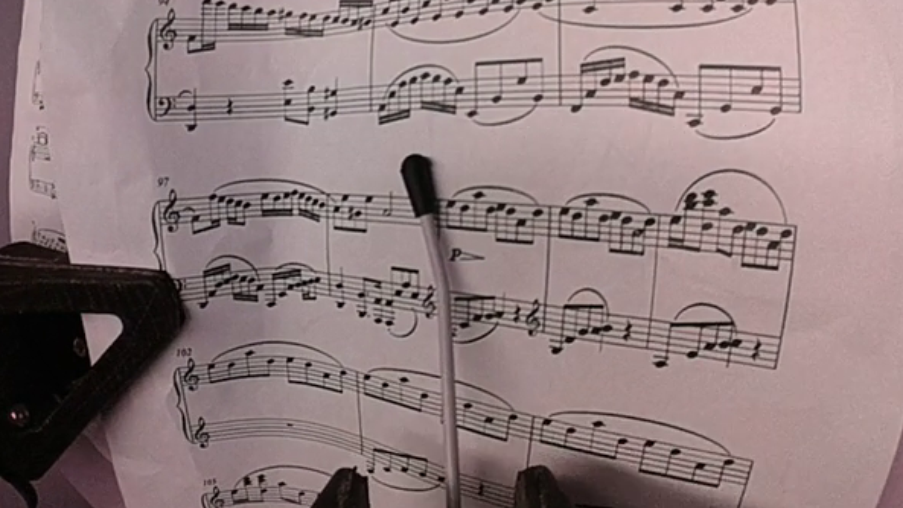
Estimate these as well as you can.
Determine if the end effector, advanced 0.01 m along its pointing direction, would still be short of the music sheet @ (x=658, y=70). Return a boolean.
True
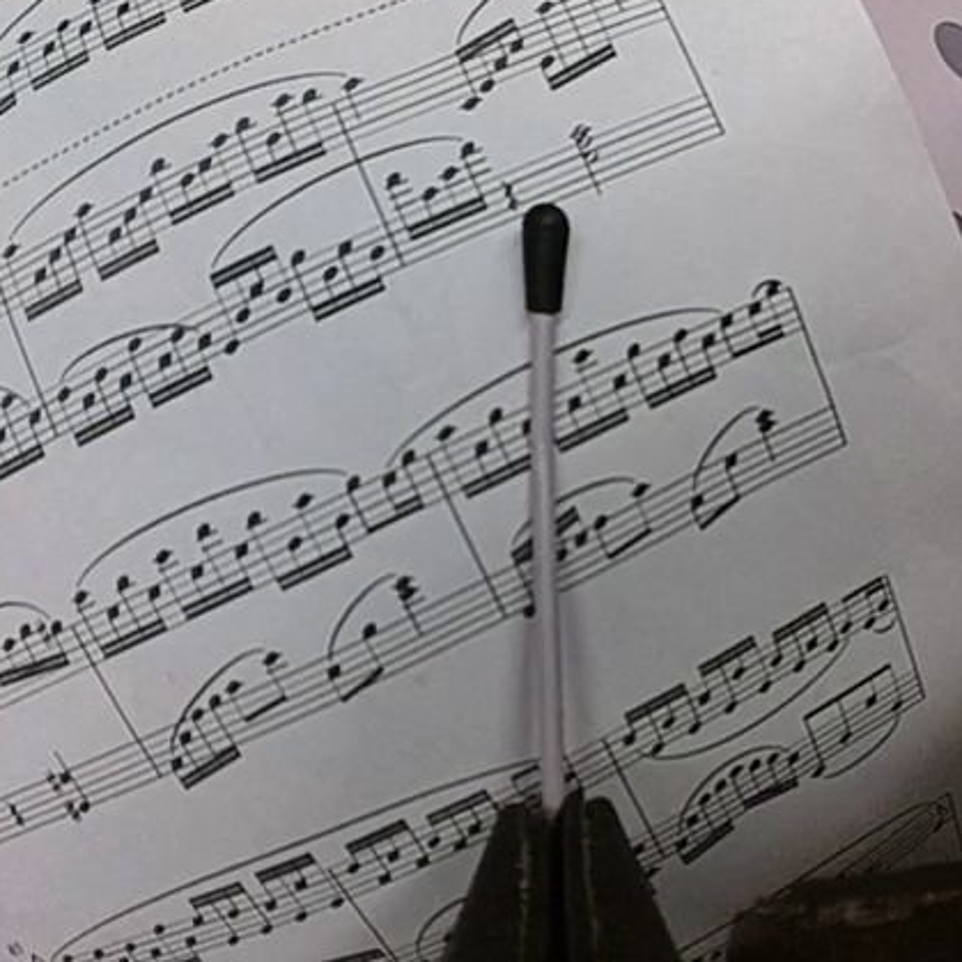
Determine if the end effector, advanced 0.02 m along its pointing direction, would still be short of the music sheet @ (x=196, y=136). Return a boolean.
True
